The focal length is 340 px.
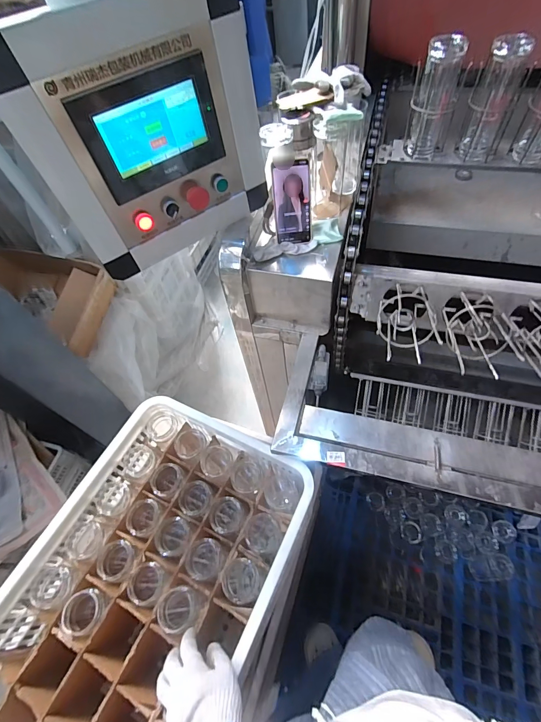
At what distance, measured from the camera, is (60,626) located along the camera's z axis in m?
0.635

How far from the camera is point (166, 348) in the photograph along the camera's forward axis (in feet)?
6.235

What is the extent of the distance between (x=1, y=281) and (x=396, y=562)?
208.2 centimetres

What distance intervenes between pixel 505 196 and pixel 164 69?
3.142ft

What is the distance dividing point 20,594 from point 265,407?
732mm

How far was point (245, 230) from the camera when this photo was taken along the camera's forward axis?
740 mm

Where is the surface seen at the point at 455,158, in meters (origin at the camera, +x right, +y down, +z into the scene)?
(0.427, -0.470, 0.767)

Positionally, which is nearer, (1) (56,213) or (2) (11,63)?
(2) (11,63)

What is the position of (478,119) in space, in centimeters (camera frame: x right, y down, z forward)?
(44.7, -52.0, 70.6)

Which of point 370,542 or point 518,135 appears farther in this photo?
point 370,542

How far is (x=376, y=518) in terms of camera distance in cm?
137.1

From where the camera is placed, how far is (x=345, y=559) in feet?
4.289

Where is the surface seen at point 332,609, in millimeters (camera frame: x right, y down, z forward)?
(216, 851, 1228)

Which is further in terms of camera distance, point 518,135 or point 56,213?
point 518,135

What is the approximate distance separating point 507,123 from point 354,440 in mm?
757

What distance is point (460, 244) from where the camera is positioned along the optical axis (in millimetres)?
929

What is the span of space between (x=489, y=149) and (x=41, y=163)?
0.870 metres

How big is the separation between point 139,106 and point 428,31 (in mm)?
957

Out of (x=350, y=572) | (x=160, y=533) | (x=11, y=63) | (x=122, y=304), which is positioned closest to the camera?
(x=11, y=63)

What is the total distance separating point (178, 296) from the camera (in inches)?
77.12

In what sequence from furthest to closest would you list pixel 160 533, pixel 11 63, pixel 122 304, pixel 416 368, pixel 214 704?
pixel 122 304
pixel 416 368
pixel 160 533
pixel 214 704
pixel 11 63

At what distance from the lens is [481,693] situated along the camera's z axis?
106.6 centimetres

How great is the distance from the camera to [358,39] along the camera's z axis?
0.901 m
